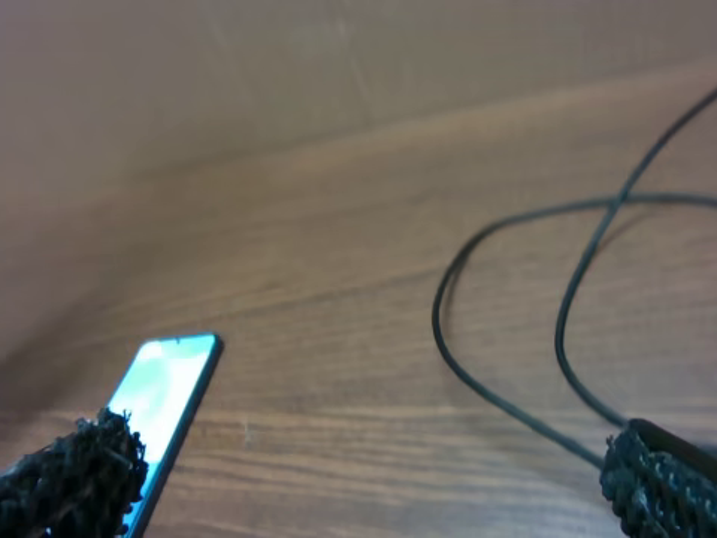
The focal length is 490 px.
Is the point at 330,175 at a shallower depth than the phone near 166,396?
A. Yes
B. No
B. No
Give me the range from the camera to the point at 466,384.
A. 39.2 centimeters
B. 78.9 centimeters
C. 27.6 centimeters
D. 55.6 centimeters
C. 27.6 centimeters
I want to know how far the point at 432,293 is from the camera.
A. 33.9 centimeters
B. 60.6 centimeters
A. 33.9 centimeters
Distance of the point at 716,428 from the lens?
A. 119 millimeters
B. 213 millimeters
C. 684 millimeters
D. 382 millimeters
B. 213 millimeters
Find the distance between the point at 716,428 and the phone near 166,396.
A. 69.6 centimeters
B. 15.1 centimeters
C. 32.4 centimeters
C. 32.4 centimeters
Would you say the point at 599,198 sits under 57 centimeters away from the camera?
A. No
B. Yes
B. Yes
